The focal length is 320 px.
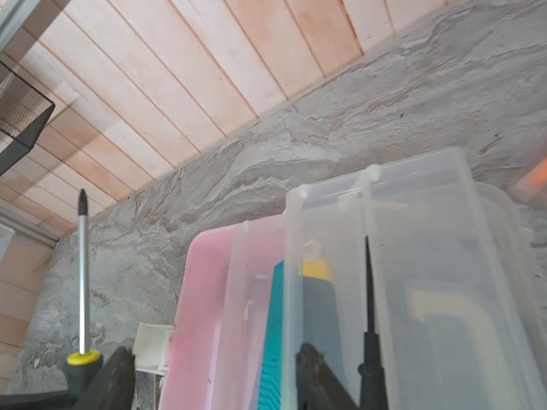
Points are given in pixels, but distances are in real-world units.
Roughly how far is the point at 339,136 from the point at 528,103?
18.8 centimetres

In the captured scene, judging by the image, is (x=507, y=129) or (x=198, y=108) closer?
(x=507, y=129)

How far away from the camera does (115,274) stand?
592 mm

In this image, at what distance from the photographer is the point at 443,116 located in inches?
16.02

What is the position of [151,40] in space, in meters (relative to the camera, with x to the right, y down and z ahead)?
(-0.203, -0.255, 0.482)

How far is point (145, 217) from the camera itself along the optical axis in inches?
24.69

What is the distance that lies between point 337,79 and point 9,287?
898mm

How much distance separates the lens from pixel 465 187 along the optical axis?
230 mm

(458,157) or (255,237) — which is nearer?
(458,157)

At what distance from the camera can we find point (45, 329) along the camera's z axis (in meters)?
0.635

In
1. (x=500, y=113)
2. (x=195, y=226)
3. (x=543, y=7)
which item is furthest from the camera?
(x=195, y=226)

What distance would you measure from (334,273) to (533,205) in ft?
0.593

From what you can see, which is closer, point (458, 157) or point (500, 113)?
point (458, 157)

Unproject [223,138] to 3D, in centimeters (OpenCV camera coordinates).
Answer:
(-10.9, -13.0, 64.5)

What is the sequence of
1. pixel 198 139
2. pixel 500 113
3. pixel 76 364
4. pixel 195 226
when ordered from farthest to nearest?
pixel 198 139
pixel 195 226
pixel 500 113
pixel 76 364

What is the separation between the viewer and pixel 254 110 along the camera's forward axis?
1.983 feet

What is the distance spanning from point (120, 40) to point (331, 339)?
19.87 inches

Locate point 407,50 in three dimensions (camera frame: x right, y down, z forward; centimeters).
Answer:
(18.1, -20.4, 47.9)

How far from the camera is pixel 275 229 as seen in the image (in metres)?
0.346

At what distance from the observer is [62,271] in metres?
0.712

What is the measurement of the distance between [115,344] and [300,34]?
22.21 inches

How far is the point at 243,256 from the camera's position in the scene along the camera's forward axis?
0.346m

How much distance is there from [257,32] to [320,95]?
0.458 ft
